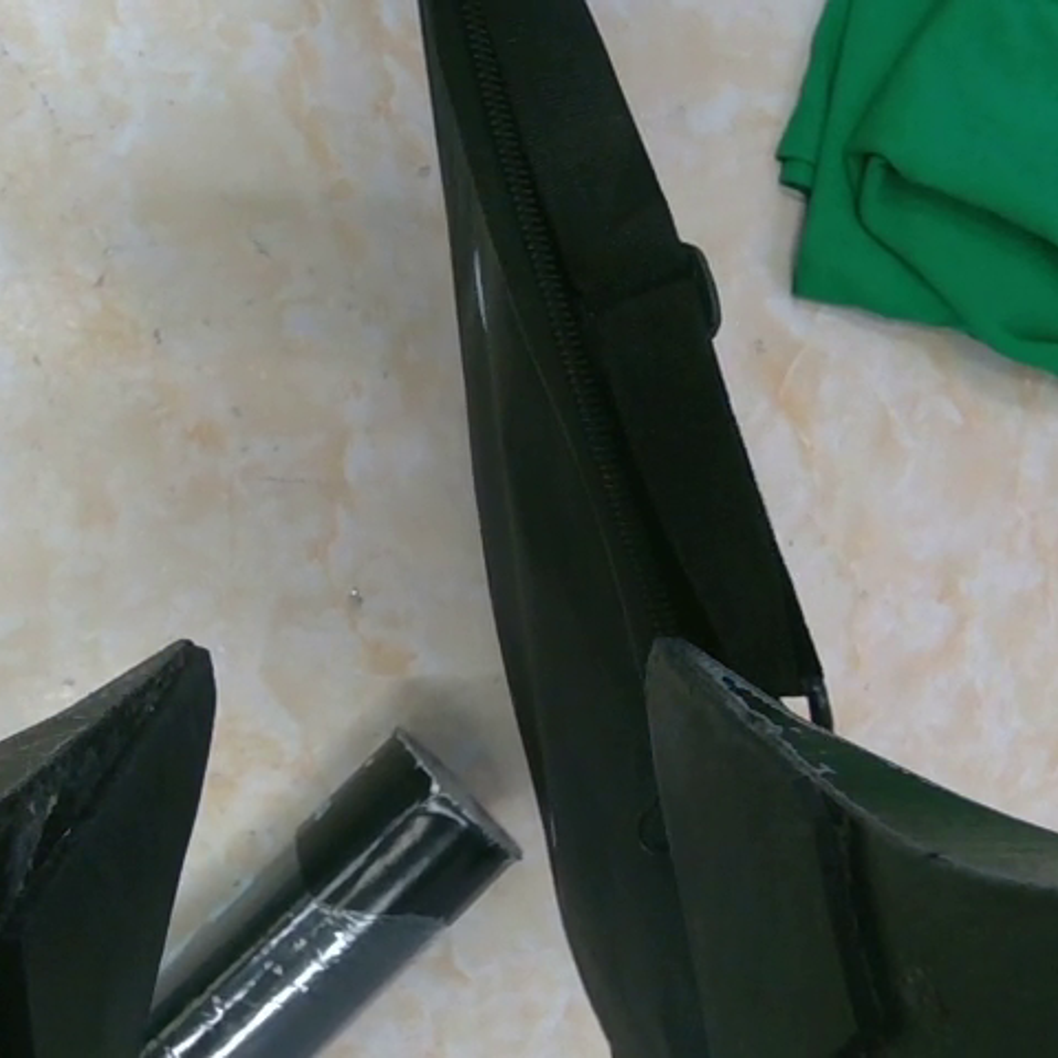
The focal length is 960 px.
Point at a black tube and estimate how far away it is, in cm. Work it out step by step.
Location: (340, 900)
Edge pixels: (258, 877), (373, 992)
Size in the image = sqrt((373 - 258)**2 + (992 - 877)**2) = 163 px
Actual size ~ 5.8 cm
Distance = focal length * actual size / size in the image = 960 * 5.8 / 163 = 34.2 cm
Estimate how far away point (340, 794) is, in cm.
35.3
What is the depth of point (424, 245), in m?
0.36
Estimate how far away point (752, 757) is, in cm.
10.1
